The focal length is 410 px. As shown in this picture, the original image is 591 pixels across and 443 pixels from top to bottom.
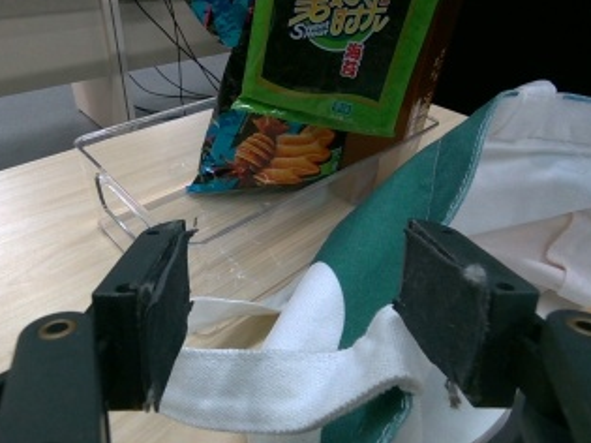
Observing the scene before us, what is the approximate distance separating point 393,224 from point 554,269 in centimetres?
18.2

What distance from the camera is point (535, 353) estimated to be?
6.7 cm

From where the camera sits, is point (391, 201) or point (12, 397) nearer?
point (12, 397)

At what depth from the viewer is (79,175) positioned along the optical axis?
38.3cm

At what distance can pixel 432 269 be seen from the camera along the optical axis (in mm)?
88

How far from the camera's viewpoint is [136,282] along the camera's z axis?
0.235 ft

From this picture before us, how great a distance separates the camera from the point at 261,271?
0.306 metres

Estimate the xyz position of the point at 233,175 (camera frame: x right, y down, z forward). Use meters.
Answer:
(-0.053, -0.039, 0.344)

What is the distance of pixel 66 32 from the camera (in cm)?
132.6

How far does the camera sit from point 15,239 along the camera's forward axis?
0.305 metres

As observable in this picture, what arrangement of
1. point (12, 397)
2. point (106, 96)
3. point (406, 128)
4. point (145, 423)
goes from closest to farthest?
1. point (12, 397)
2. point (145, 423)
3. point (406, 128)
4. point (106, 96)

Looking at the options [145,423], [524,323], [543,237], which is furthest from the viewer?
[543,237]

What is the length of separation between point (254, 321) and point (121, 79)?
155.0 centimetres

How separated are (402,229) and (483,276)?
0.295ft

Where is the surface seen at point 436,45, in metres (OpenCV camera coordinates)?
(0.097, -0.123, 0.291)

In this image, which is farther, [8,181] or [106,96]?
[106,96]

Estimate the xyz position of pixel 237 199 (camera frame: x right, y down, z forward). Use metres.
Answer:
(-0.054, -0.020, 0.373)

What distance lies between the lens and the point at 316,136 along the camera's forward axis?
33.3cm

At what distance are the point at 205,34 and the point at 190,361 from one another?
1.793 m

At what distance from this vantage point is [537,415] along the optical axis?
2.55 inches

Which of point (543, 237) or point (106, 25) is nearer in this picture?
point (543, 237)

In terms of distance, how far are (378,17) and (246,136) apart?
12.8 cm

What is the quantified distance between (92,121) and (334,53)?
6.461ft
